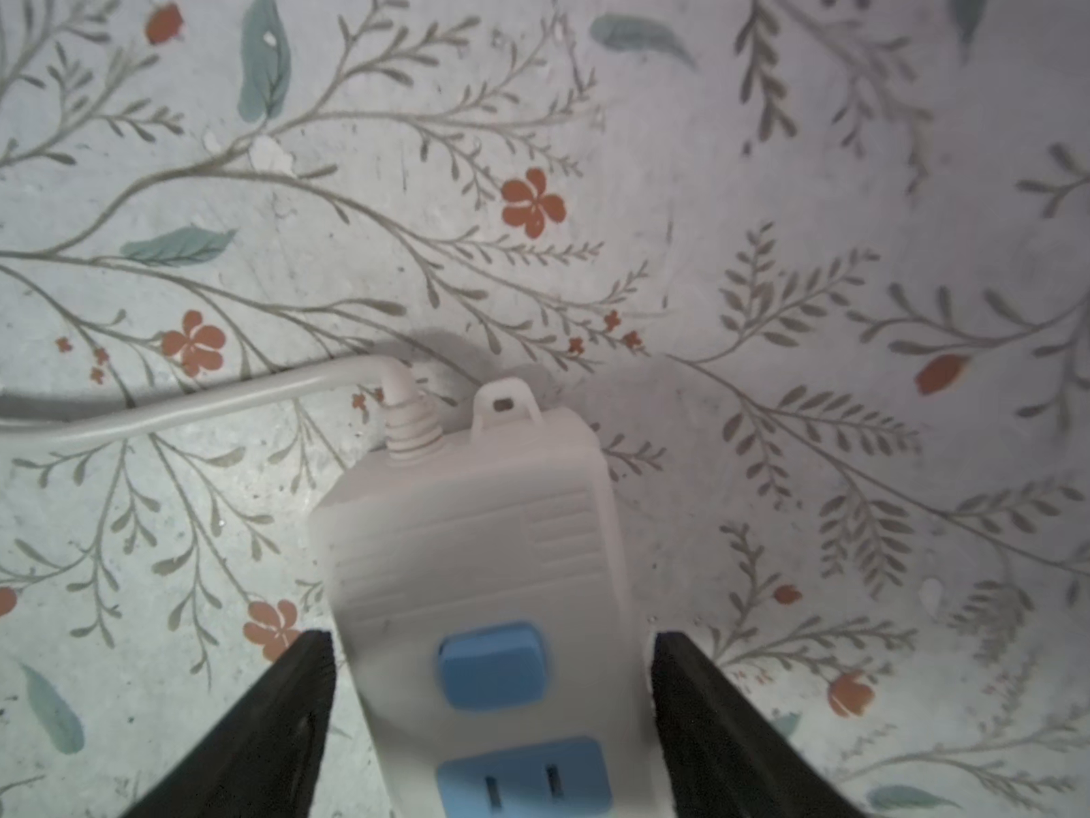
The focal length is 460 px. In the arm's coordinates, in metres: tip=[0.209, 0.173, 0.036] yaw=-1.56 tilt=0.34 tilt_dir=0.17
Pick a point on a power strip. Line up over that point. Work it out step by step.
Power strip: pixel (473, 551)
Where the gripper would land: (496, 661)
Error right in the image ≈ -0.004 m
Error up in the image ≈ 0.027 m
Image right, in the arm's axes = (cos(yaw), sin(yaw)) = (cos(-1.56), sin(-1.56)) = (0.011, -1.000)
Image up, in the arm's axes = (-sin(yaw), cos(yaw)) = (1.000, 0.011)
Move = error right · image right + error up · image up = -0.004 · (0.011, -1.000) + 0.027 · (1.000, 0.011) = (0.027, 0.004) m
Target = tip + move = (0.209, 0.173) + (0.027, 0.004) = (0.236, 0.177) m
Distance to move = √(0.027² + 0.004²) = 0.027 m
Lined up already (within 0.02 m)? 0.027 ≥ 0.02, so no
